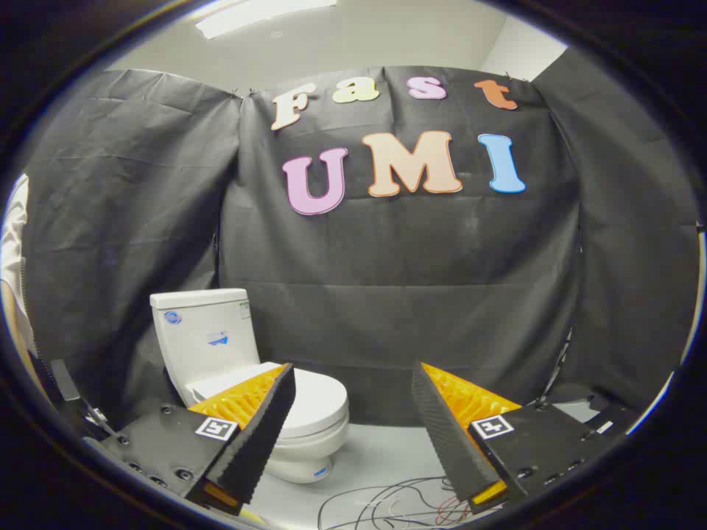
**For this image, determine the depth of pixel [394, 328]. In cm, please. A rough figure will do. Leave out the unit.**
85

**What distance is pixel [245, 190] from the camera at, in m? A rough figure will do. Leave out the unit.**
1.02

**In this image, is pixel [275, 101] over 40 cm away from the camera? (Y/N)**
Y

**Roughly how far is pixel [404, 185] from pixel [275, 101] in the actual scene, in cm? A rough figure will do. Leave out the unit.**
92

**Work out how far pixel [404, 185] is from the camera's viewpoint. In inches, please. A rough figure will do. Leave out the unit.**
32

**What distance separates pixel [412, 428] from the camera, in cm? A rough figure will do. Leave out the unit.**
84

